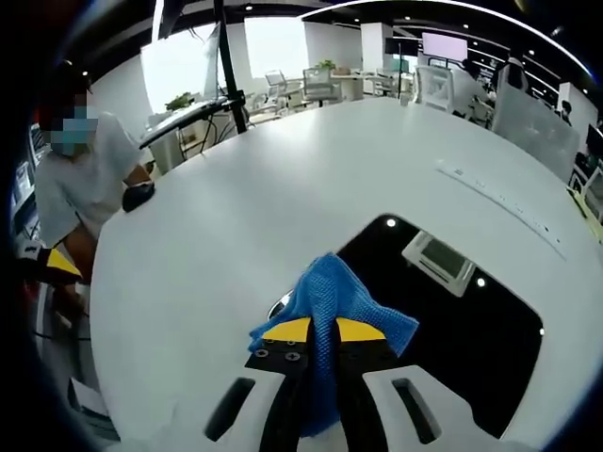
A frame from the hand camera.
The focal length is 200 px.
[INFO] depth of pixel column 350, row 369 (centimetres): 6.3
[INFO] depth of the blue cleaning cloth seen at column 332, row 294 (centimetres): 12.1
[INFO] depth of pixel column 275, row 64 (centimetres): 340.6
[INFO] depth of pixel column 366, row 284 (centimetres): 15.2
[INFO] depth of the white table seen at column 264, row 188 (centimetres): 27.1
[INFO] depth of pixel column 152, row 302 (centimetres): 15.6
